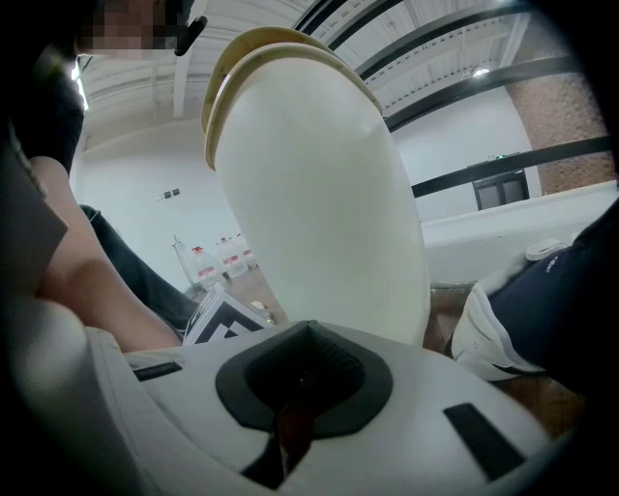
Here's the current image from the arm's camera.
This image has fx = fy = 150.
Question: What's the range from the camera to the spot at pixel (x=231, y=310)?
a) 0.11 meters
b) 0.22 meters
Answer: a

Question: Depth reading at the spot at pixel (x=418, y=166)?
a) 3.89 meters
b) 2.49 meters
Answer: a

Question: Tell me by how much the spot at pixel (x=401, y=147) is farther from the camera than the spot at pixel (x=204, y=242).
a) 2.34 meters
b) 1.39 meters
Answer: a

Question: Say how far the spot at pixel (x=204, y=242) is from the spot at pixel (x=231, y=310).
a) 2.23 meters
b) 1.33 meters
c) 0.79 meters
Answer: a

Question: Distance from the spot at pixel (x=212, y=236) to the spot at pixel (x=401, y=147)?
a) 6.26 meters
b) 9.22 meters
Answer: a

